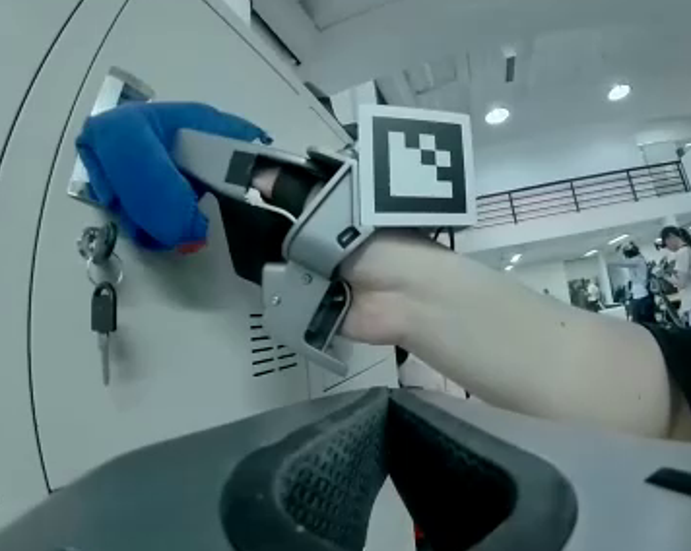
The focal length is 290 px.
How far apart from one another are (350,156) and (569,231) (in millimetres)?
6528

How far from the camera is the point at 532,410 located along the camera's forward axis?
156mm

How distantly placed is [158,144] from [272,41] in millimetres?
1337

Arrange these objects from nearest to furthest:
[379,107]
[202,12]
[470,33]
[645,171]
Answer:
[379,107]
[202,12]
[470,33]
[645,171]

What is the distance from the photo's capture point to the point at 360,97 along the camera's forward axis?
80.91 inches

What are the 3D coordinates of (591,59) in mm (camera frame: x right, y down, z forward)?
(3868, -3467, 2984)

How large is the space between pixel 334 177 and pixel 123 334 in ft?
0.54

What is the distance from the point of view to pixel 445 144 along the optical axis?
0.460 feet

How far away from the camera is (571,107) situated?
4.01 m

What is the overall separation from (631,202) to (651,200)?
445 millimetres

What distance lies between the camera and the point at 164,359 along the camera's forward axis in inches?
7.55

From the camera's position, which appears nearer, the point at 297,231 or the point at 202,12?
the point at 297,231

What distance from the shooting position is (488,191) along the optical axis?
5597mm

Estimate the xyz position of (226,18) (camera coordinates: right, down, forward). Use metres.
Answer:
(-0.148, -0.291, 0.259)

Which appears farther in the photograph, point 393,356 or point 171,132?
point 393,356

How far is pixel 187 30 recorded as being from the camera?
215 mm

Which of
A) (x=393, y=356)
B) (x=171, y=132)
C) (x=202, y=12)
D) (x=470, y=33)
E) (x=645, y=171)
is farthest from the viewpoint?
(x=645, y=171)

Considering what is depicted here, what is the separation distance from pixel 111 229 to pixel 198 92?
172mm

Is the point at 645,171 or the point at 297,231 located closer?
the point at 297,231

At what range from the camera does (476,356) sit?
156mm

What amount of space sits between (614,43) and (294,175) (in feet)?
19.45

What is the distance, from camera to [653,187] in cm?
388.9

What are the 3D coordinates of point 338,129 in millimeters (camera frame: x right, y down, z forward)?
(-18, -278, 518)
